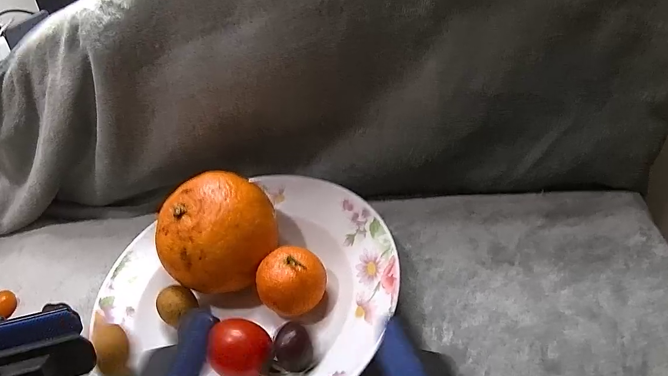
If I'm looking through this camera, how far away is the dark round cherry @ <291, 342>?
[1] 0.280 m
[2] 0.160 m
2
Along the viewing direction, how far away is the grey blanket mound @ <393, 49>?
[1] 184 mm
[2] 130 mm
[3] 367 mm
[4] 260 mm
1
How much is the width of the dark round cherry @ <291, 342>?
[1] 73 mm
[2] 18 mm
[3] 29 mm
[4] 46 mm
2
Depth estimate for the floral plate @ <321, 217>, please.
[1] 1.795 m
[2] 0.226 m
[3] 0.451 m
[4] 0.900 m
2
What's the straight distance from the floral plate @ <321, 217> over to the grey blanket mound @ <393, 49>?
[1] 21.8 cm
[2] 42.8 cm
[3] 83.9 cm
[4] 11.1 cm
4
